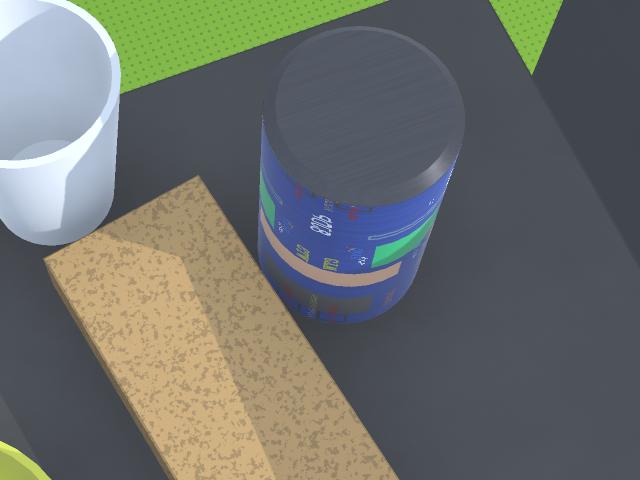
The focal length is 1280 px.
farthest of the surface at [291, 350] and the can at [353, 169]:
The surface at [291, 350].
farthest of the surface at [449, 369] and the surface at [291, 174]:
The surface at [449, 369].
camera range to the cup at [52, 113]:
51.5 cm.
